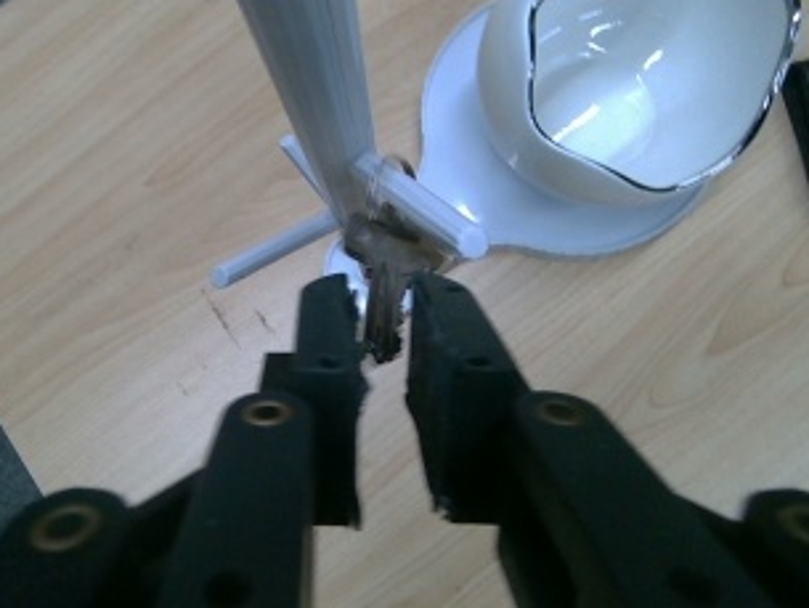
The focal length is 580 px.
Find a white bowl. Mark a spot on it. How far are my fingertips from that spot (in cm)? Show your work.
Where the fingertips would meet: pixel (370, 327), depth ≈ 11.4 cm
White bowl: pixel (632, 65), depth ≈ 32.2 cm
Forward = object depth - fingertip depth = 32.2 - 11.4 = 20.8 cm
Right of the fingertips ≈ 16.6 cm
Down from the fingertips ≈ -13.4 cm
Straight-line distance = sqrt(forward^2 + right^2 + down^2) = sqrt(20.8^2 + 16.6^2 + (-13.4)^2) = 29.8 cm
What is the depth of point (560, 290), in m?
0.325
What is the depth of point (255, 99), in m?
0.368
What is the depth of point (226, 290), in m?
0.348
